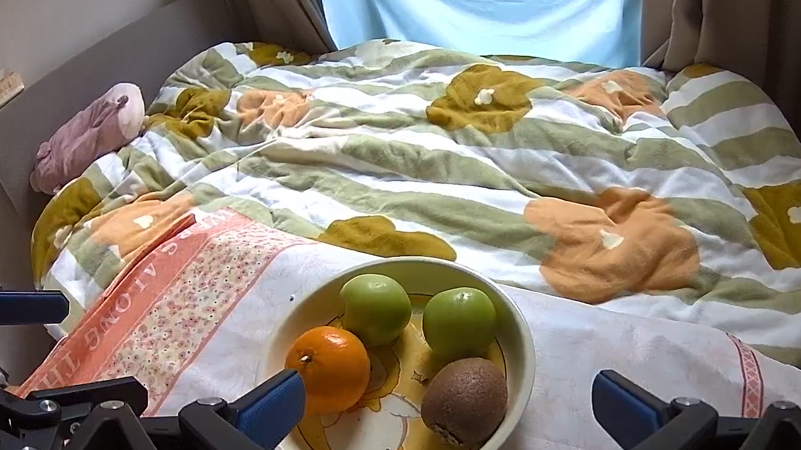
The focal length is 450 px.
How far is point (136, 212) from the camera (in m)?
0.862
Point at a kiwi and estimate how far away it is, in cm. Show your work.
Location: (463, 403)
Edge pixels: (439, 435), (494, 365)
Apparent size = sqrt((494 - 439)^2 + (435 - 365)^2) = 89 px
Real size ≈ 5.7 cm
Distance = focal length * real size / apparent size = 450 * 5.7 / 89 = 28.8 cm
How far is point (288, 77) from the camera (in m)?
1.226
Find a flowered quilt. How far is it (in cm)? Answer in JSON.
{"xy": [644, 192], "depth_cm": 70.2}
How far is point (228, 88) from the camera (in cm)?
122.8
